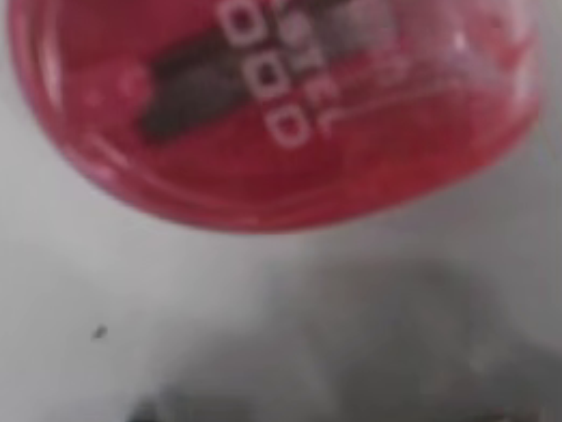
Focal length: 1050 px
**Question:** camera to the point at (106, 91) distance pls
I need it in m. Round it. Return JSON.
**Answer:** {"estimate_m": 0.08}

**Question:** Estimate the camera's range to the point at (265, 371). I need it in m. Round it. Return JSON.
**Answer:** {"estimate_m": 0.12}

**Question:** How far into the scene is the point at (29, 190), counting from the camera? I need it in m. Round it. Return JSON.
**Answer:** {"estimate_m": 0.11}

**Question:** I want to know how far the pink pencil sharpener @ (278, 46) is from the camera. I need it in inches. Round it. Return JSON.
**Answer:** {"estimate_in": 3}

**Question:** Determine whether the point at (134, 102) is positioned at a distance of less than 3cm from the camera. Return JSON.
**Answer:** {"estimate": false}

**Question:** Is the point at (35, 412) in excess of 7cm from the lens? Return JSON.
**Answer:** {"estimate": true}

